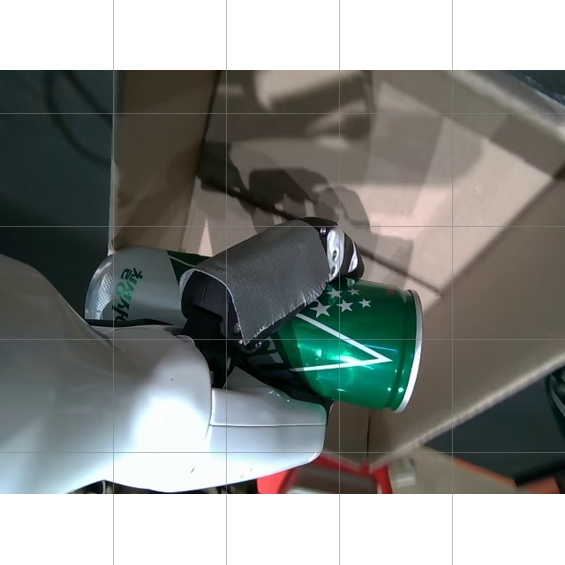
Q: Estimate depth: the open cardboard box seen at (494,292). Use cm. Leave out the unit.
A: 19.6
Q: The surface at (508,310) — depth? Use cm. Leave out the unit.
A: 17.9
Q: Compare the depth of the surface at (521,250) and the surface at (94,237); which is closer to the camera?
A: surface at (521,250)
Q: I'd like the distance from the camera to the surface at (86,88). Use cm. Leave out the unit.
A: 20.1
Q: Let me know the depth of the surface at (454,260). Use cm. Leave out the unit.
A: 23.0
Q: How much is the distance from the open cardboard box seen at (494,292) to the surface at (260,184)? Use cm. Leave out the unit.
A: 15.3
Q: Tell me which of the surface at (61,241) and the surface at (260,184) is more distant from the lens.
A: surface at (61,241)
